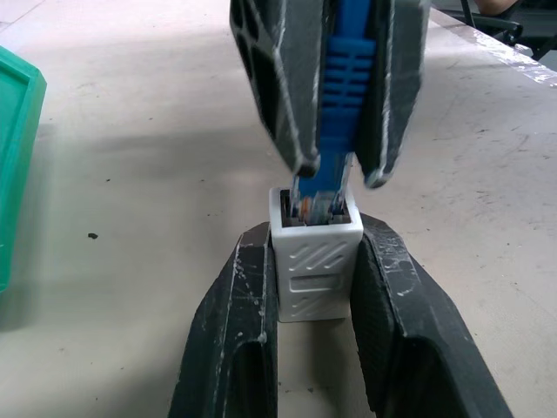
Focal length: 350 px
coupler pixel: (315,254)
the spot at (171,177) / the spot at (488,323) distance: 11.7 centimetres.
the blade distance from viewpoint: No blade in this image.
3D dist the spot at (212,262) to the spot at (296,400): 4.6 centimetres.
